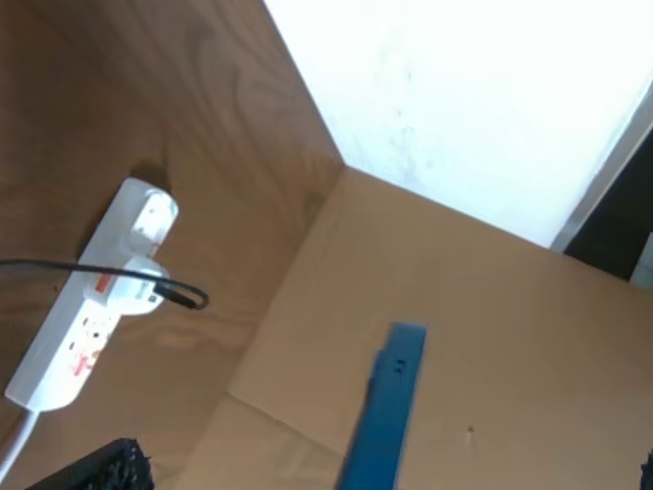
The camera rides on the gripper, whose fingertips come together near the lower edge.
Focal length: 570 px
Q1. How far is the white adapter seen at (99, 296) from the end of the gripper fingers in metres? Tell me briefly.
A1. Close to 0.415 metres.

